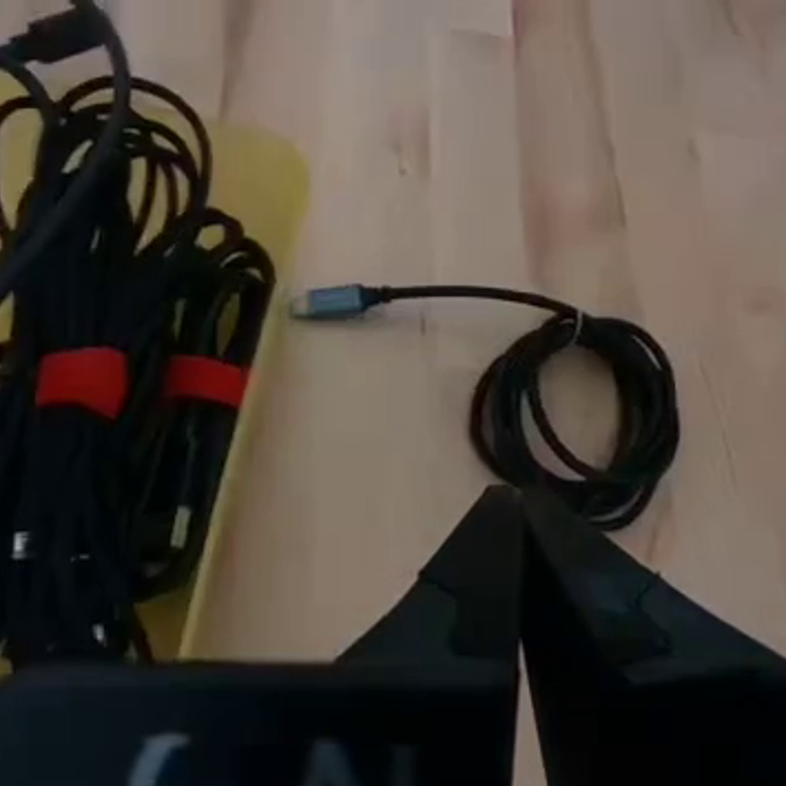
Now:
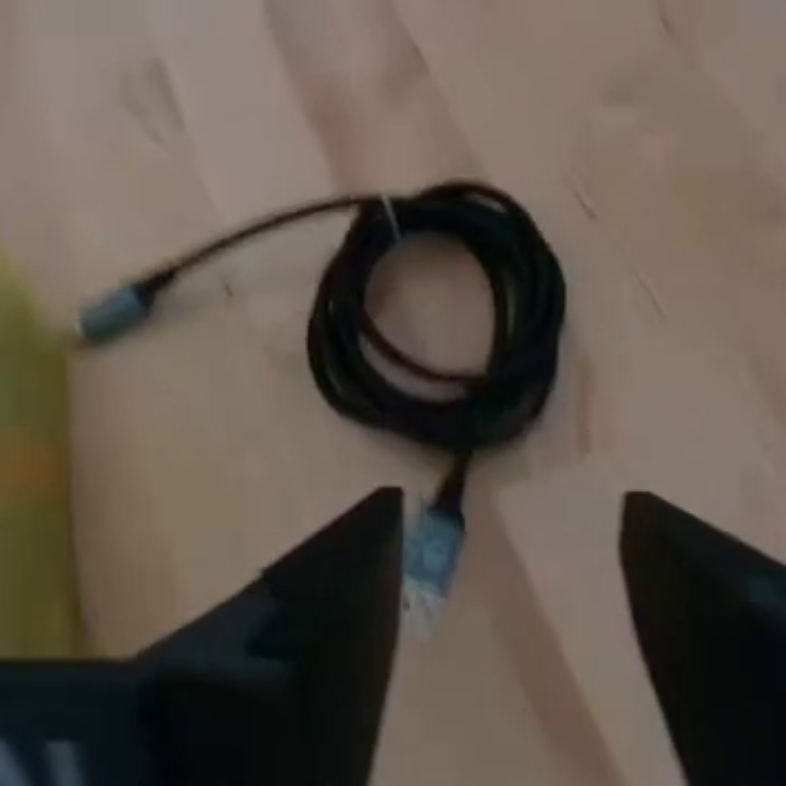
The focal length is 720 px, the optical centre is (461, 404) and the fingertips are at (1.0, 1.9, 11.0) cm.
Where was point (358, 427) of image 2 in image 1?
[492, 475]
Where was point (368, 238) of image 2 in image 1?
[553, 335]
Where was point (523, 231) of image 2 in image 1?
[666, 385]
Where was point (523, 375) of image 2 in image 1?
[631, 488]
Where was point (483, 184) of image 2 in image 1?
[649, 336]
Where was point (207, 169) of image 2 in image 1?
[439, 220]
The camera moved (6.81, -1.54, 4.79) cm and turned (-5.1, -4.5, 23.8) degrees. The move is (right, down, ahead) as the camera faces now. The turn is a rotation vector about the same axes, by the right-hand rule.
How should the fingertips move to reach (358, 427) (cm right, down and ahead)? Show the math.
In image 1: (492, 475)
Lens distortion: small
With the camera's turn undone = (492, 475) rotated by (5.1, 4.5, -23.8) degrees = (560, 383)
Disparity in x = 560 - 358 = 202 px
Pixels from centre = 560 - 461 = 99 px
Depth = (focal length * move right - pixels from centre * move ahead) / disparity = (720 * 6.81 - 99 * 4.79) / 202 = (4903.2 - 474.21) / 202 = 4428.99 / 202 = 21.9 cm
Right of the camera = (x - centre x) * depth / focal length = (358 - 461) * 21.9 / 720 = -3.1 cm
Down from the camera = (y - centre y) * depth / focal length = (427 - 404) * 21.9 / 720 = 0.7 cm
From the fingertips = (right, down, depth) - fingertips = (-3.1, 0.7, 21.9) - (1.0, 1.9, 11.0) = (-4.1, -1.2, 10.9) cm
Between the fingers? no
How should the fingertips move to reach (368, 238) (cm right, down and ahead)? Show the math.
In image 1: (553, 335)
Lens distortion: small
With the camera's turn undone = (553, 335) rotated by (5.1, 4.5, -23.8) degrees = (561, 226)
Disparity in x = 561 - 368 = 193 px
Pixels from centre = 561 - 461 = 100 px
Depth = (focal length * move right - pixels from centre * move ahead) / disparity = (720 * 6.81 - 100 * 4.79) / 193 = (4903.2 - 479) / 193 = 4424.2 / 193 = 22.9 cm
Right of the camera = (x - centre x) * depth / focal length = (368 - 461) * 22.9 / 720 = -3.0 cm
Down from the camera = (y - centre y) * depth / focal length = (238 - 404) * 22.9 / 720 = -5.3 cm
From the fingertips = (right, down, depth) - fingertips = (-3.0, -5.3, 22.9) - (1.0, 1.9, 11.0) = (-4.0, -7.2, 11.9) cm
Between the fingers? no
